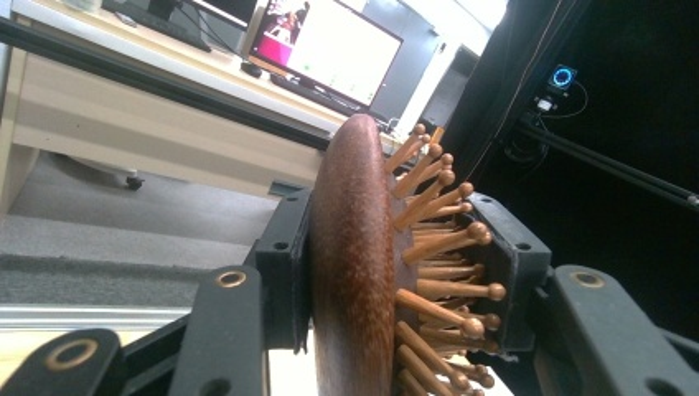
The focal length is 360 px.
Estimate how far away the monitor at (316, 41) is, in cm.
161.2
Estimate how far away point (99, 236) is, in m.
1.289
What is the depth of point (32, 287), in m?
1.007
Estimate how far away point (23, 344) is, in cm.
29.8
